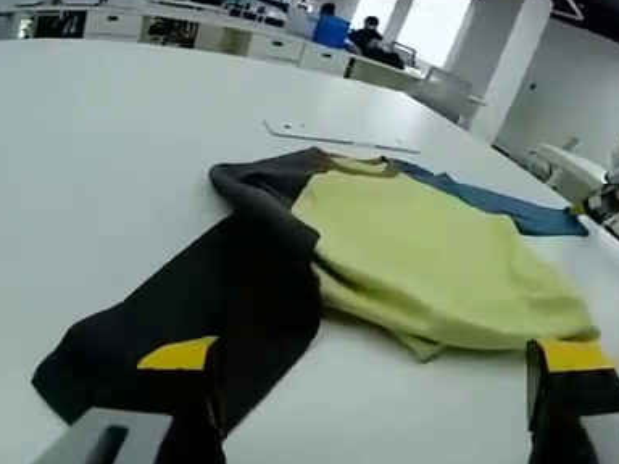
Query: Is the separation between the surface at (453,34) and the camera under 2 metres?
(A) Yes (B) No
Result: (B)
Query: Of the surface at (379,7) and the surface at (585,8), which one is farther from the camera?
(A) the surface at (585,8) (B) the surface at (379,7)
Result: (B)
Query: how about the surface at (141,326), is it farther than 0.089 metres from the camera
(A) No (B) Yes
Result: (B)
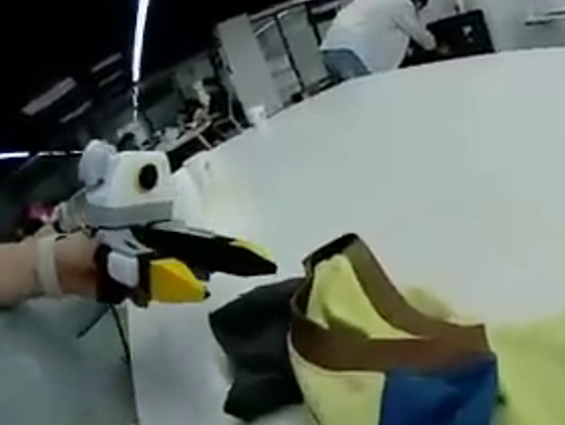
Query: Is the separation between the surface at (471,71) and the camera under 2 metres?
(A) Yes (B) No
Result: (A)
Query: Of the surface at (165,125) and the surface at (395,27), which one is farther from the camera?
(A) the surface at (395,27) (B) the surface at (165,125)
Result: (B)
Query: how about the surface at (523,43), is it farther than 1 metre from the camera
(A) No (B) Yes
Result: (B)
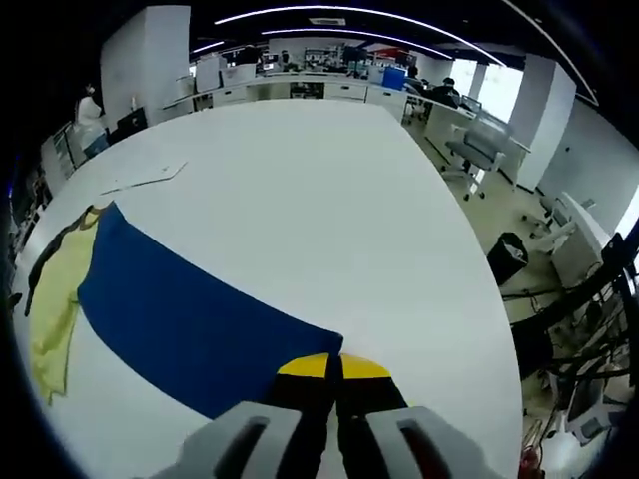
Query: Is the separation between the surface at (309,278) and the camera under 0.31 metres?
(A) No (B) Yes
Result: (B)
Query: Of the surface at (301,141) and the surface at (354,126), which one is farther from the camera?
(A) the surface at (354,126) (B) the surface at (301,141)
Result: (A)
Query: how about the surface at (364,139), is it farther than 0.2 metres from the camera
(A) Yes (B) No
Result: (A)
